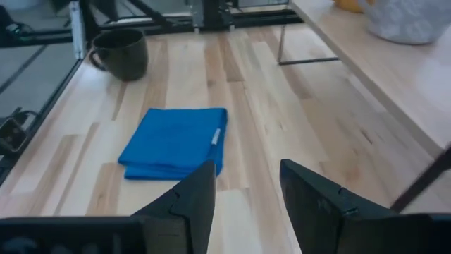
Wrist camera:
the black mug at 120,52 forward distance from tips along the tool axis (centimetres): 38.5
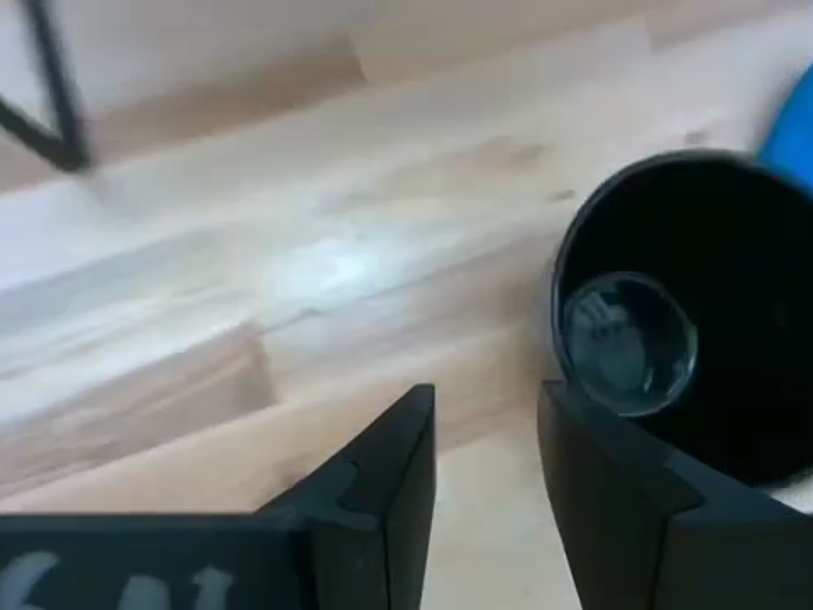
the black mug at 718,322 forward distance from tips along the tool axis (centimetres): 11.8
